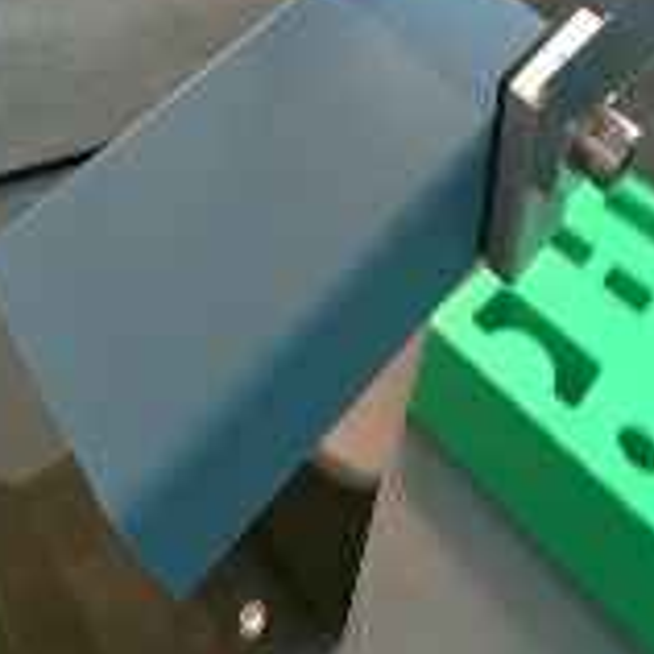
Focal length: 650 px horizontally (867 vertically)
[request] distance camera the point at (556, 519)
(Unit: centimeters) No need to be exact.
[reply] 30
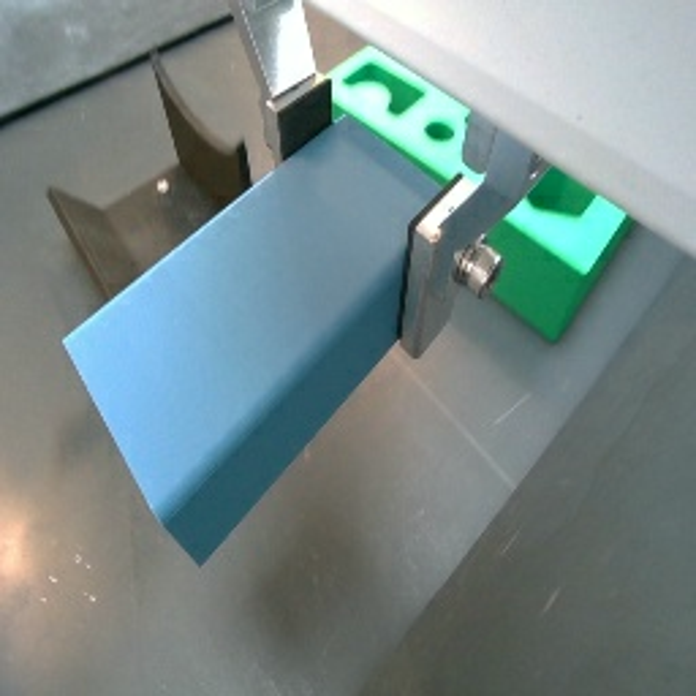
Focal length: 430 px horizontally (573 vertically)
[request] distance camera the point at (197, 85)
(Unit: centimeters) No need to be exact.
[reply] 44
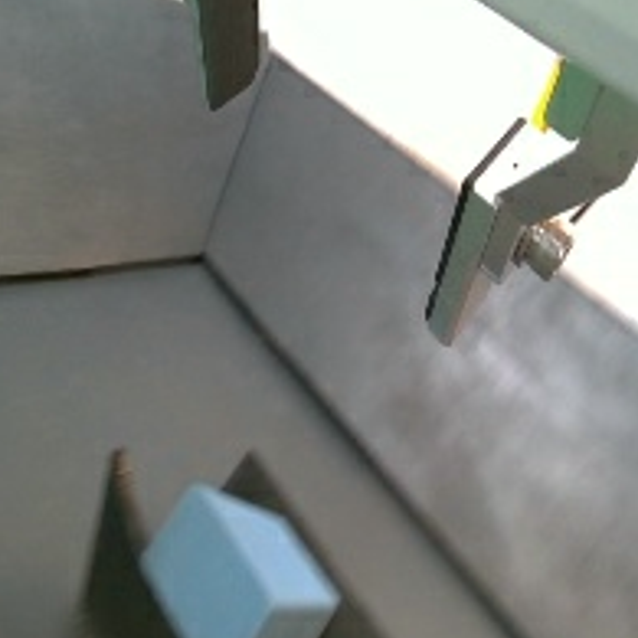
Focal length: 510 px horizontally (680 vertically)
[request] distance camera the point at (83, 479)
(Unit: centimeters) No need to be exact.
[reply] 30
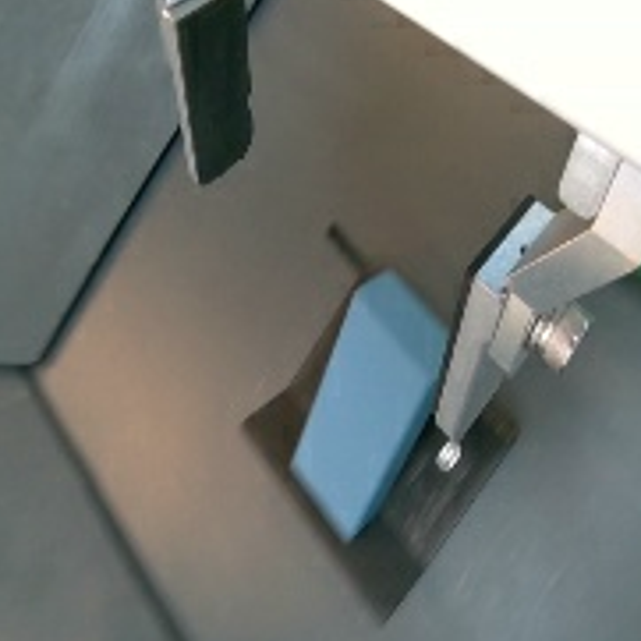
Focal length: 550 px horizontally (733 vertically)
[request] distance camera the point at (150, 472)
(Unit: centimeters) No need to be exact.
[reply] 39
